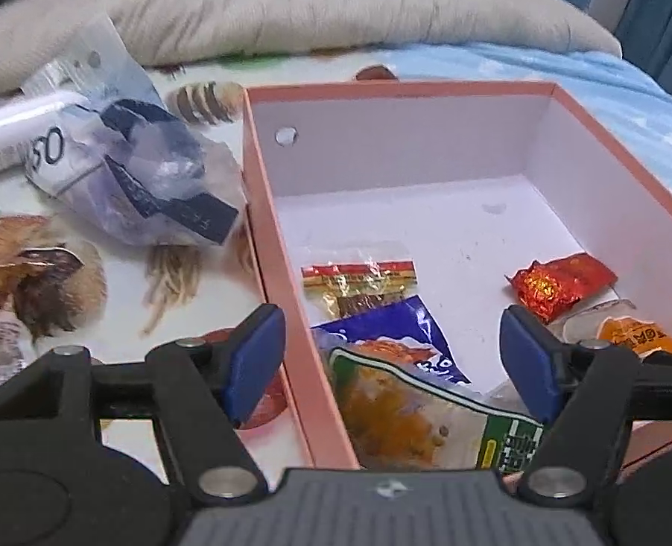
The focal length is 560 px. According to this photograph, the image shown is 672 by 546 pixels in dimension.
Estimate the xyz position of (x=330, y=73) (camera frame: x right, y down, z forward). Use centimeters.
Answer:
(-1.0, -25.1, 67.3)

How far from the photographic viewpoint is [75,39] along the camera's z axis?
532mm

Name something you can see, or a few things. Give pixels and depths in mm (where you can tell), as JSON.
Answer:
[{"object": "pink cardboard box", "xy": [671, 204], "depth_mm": 373}, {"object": "clear red-topped packet", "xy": [362, 282]}, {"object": "red foil packet", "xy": [559, 282], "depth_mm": 435}, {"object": "blue-and-white packet", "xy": [395, 338], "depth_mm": 401}, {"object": "green-and-yellow bag", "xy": [425, 413], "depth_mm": 264}, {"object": "crumpled clear plastic bag", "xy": [150, 174]}]

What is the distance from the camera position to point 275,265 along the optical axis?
0.33m

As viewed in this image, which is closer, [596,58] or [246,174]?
[246,174]

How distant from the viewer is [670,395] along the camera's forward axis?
87 mm

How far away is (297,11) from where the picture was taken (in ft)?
2.17

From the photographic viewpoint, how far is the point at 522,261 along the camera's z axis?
48.1 cm

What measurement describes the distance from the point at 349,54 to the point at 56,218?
0.45 metres

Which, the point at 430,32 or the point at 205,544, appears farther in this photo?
the point at 430,32

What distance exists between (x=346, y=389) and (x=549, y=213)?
1.127 feet

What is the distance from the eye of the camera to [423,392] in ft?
0.85

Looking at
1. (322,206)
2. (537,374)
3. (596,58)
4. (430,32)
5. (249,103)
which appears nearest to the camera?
(537,374)

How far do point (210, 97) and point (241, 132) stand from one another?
0.08 metres

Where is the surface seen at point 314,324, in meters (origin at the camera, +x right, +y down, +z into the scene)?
(-0.016, 0.038, 0.411)

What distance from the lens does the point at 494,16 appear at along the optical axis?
2.463 ft

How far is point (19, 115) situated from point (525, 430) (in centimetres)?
48.8

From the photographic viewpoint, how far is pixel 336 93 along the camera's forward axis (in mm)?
441
